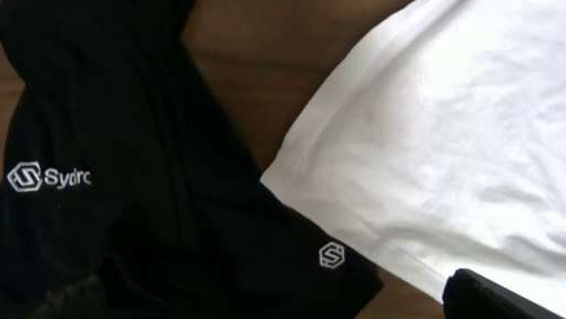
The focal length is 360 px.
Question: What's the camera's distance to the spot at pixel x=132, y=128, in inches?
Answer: around 9.9 inches

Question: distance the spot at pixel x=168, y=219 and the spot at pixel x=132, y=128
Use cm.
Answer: around 7.0 centimetres

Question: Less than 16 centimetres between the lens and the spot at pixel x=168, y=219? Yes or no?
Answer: no

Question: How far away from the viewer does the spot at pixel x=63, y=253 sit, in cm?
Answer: around 24.1 centimetres

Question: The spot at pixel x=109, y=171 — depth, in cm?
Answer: around 24.8 centimetres

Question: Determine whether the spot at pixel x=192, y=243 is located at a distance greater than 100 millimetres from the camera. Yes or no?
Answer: yes

